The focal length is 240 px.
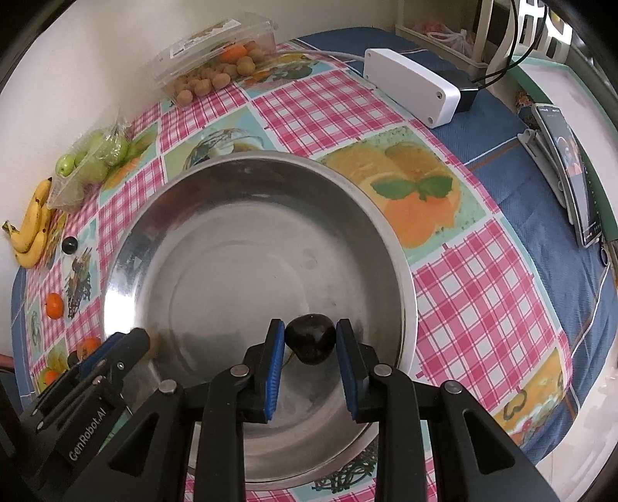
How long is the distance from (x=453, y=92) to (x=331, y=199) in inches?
6.53

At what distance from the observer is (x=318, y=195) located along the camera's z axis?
15.4 centimetres

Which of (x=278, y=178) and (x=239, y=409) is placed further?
(x=278, y=178)

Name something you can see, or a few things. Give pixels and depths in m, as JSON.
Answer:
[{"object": "dark plum", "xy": [311, 334], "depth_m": 0.120}, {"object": "white box", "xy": [412, 92], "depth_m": 0.173}, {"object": "steel bowl", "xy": [399, 266], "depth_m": 0.120}]

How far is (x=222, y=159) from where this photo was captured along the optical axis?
162 mm

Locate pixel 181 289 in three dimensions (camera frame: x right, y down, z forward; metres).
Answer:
(-0.102, 0.019, 0.172)

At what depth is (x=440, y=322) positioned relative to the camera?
0.137m

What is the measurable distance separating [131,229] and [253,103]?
19.1cm

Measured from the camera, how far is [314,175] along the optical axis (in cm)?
14.8

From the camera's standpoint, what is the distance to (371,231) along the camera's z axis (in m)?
0.133

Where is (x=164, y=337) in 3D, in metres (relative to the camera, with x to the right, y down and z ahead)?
(-0.117, 0.059, 0.162)

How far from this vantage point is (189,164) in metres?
0.211

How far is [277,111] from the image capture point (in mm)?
214

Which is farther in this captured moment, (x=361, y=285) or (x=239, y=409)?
(x=361, y=285)

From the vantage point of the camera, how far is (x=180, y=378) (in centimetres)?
15.1

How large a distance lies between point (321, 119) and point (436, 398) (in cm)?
23.8

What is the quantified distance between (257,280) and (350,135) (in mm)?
152

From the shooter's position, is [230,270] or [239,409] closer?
[239,409]
